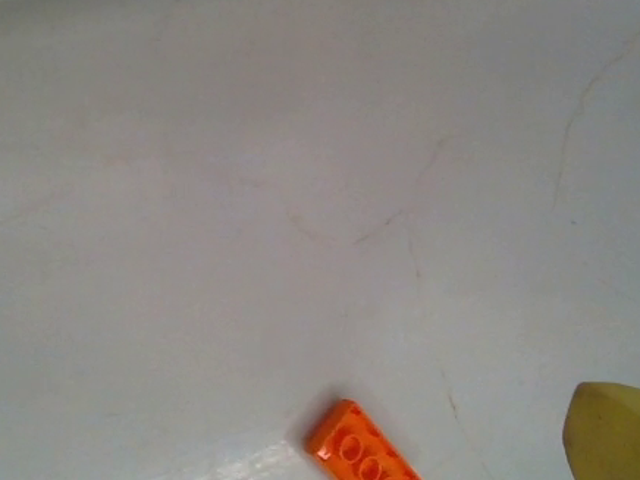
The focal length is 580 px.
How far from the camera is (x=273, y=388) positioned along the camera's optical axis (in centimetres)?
27.2

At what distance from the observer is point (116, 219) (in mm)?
234

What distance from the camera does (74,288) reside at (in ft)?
0.736

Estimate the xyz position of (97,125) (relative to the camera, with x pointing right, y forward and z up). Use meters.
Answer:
(-0.093, 0.230, 0.048)

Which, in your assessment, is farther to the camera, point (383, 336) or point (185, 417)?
point (383, 336)

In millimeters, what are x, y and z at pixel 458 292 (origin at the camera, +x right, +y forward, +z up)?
(78, 338, -29)

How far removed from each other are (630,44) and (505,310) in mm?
240

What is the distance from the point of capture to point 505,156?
14.32 inches

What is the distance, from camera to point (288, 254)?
0.913 feet

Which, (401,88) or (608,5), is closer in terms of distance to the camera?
(401,88)

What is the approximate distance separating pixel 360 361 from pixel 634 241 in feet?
0.829

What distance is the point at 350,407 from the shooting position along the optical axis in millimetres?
280

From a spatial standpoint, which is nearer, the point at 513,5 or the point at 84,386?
the point at 84,386

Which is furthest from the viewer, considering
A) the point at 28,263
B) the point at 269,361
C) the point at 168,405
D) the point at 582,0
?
the point at 582,0

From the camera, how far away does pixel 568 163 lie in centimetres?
39.7

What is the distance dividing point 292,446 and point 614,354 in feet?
0.832

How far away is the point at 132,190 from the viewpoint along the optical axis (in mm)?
238

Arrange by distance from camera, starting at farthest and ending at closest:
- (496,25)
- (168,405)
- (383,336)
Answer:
1. (496,25)
2. (383,336)
3. (168,405)

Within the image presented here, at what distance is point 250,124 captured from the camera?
0.269m

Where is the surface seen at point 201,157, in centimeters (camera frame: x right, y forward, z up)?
(-5.3, 25.5, 3.7)

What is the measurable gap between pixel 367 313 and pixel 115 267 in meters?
0.131

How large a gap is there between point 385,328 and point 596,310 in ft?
0.589

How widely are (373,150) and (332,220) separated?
0.047 m
